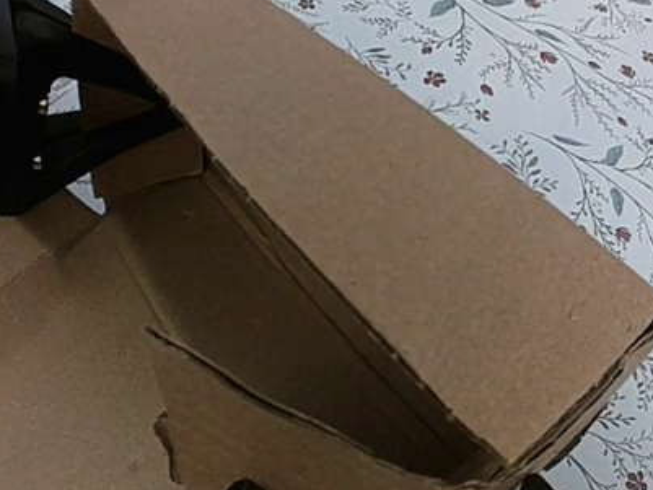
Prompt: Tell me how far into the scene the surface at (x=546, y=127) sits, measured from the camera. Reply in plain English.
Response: That's 368 mm.

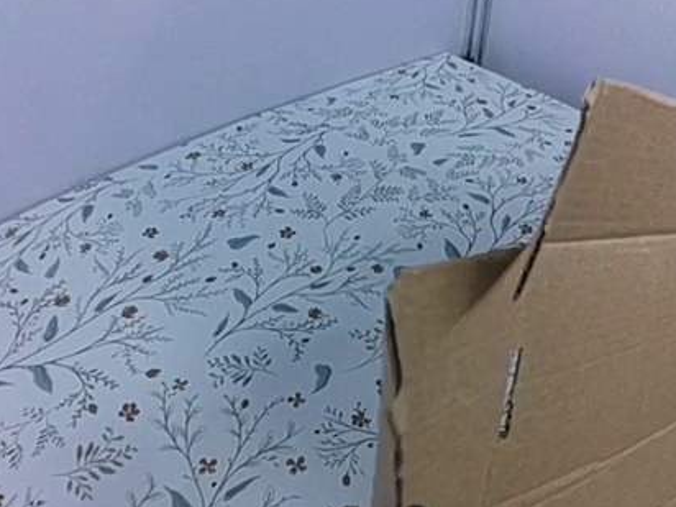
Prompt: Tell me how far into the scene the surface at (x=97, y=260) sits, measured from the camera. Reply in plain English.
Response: That's 524 mm.

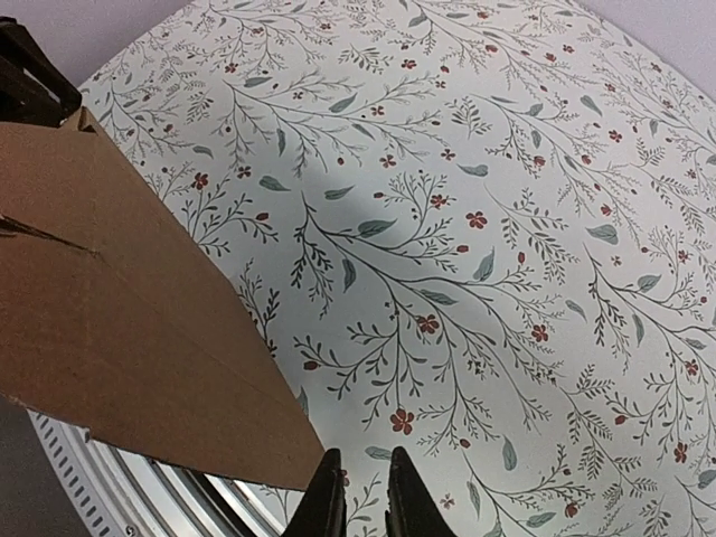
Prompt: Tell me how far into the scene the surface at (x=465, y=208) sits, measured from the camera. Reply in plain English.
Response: That's 307 mm.

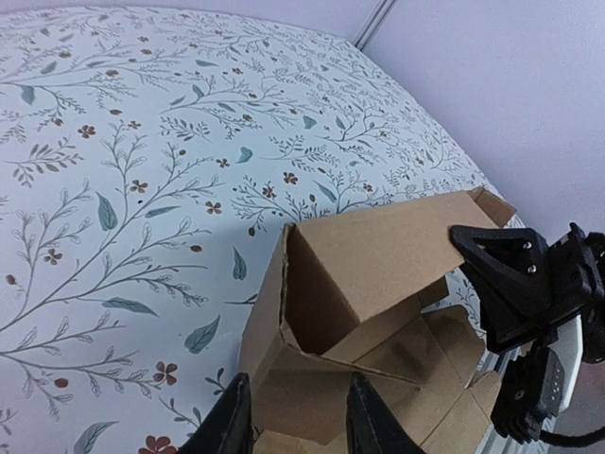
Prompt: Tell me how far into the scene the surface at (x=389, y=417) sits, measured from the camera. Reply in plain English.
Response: That's 67 mm.

